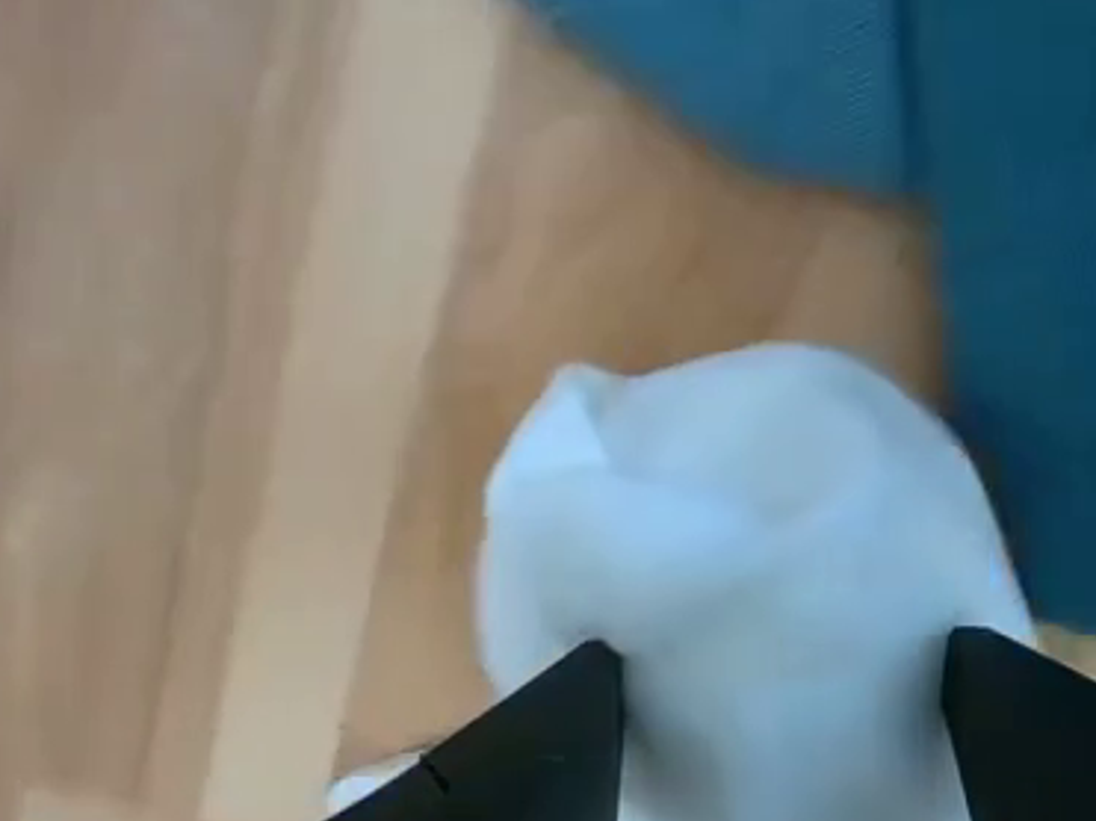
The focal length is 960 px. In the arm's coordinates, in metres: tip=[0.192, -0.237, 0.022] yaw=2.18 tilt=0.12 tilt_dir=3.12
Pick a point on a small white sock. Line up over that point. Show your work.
Small white sock: at (754, 565)
Going straight down, the gripper lands at: (778, 681)
Gap right in the picture ≈ -0.004 m
Gap up in the picture ≈ 0.016 m
Picture right, in the arm's axes = (cos(yaw), sin(yaw)) = (cos(2.18), sin(2.18)) = (-0.572, 0.820)
Picture up, in the arm's axes = (-sin(yaw), cos(yaw)) = (-0.820, -0.572)
Move = gap right * picture right + gap up * picture up = -0.004 * (-0.572, 0.820) + 0.016 * (-0.820, -0.572) = (-0.011, -0.012) m
Goal = tip + move = (0.192, -0.237) + (-0.011, -0.012) = (0.181, -0.249) m
Distance to move = sqrt((-0.011)^2 + (-0.012)^2) = 0.016 m
Lined up before moving (within 0.02 m)? 0.016 < 0.02, so yes
